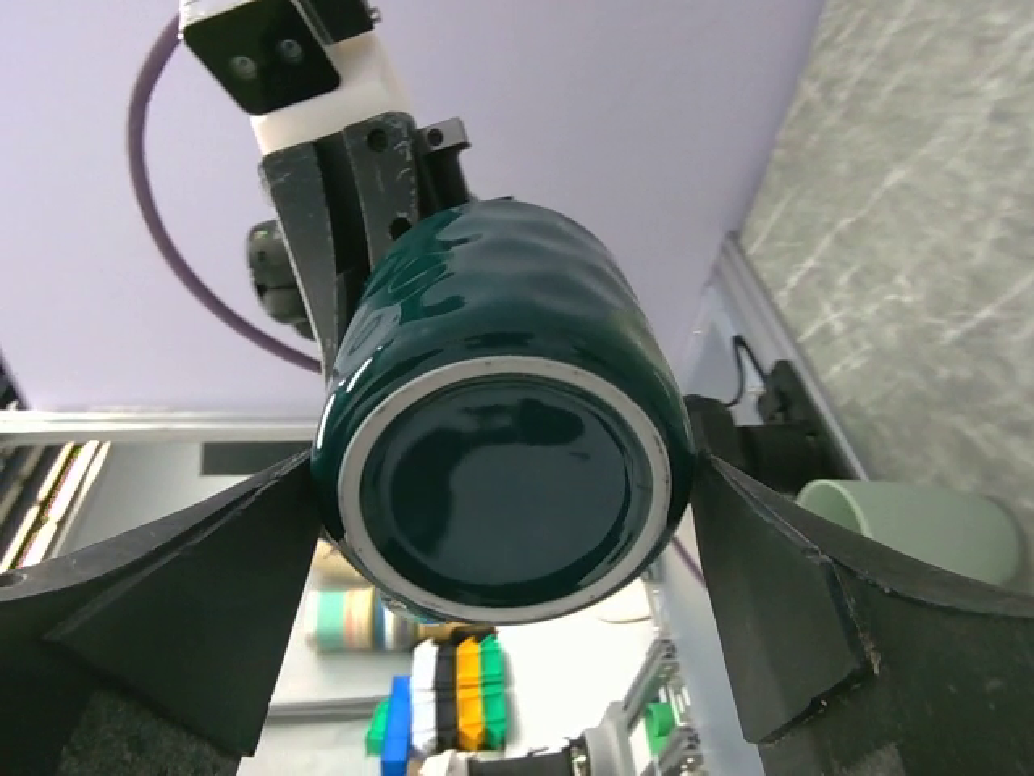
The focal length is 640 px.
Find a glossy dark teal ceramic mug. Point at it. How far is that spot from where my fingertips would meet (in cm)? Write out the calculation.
Where the fingertips would meet: pixel (506, 463), depth ≈ 14.9 cm
Glossy dark teal ceramic mug: pixel (504, 451), depth ≈ 12.8 cm
Ahead = object depth − fingertip depth = 12.8 − 14.9 = -2.1 cm
Right of the fingertips ≈ 0.0 cm
Down from the fingertips ≈ -0.5 cm
Distance = √(ahead² + right² + down²) = √((-2.1)² + 0.0² + (-0.5)²) = 2.2 cm
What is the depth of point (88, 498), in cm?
298.6
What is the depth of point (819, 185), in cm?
56.4
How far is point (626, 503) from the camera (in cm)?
13.4
